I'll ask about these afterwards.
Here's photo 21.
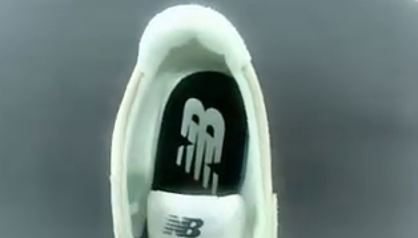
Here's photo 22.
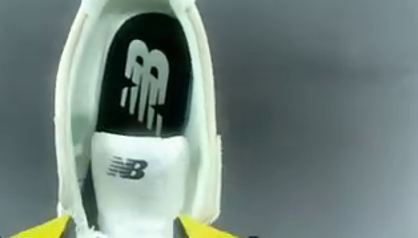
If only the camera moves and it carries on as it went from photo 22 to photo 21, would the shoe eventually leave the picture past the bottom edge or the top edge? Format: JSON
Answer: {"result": "the bottom edge"}
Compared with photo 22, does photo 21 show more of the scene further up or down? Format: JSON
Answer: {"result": "up"}
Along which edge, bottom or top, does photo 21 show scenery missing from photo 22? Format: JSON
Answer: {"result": "top"}
